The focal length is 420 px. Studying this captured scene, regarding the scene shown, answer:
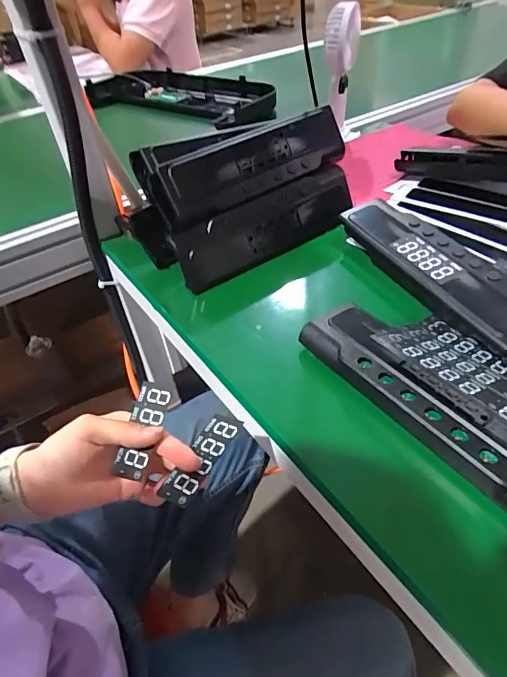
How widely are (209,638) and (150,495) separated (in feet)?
0.790

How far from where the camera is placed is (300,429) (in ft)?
1.115

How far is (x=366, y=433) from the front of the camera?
0.333m

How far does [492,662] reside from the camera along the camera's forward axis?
228 millimetres

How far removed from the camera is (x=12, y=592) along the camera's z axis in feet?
0.988

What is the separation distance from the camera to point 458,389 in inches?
12.40

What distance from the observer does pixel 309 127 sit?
0.516 meters

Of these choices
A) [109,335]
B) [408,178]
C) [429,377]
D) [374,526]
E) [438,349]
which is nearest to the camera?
[374,526]

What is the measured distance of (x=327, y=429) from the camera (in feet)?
1.113

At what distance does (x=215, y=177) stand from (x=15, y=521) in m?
0.372

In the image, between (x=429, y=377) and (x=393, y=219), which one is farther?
(x=393, y=219)

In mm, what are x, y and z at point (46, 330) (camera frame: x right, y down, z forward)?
(-626, -24, 1270)

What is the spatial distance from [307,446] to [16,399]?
987 mm

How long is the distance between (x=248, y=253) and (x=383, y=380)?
0.758 ft

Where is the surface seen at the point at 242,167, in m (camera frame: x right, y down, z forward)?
(-0.012, -0.194, 0.477)

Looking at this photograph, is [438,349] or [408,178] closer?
[438,349]

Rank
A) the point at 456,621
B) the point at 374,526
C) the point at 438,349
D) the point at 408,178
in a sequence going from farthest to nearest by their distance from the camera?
the point at 408,178, the point at 438,349, the point at 374,526, the point at 456,621

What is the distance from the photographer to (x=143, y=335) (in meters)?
0.715

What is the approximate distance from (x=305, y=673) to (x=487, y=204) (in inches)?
23.28

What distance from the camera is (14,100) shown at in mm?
1396

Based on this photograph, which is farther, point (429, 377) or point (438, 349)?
point (438, 349)

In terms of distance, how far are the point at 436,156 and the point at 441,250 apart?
8.23 inches

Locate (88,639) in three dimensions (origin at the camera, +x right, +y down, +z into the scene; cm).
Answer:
(-13.4, 24.3, 34.1)
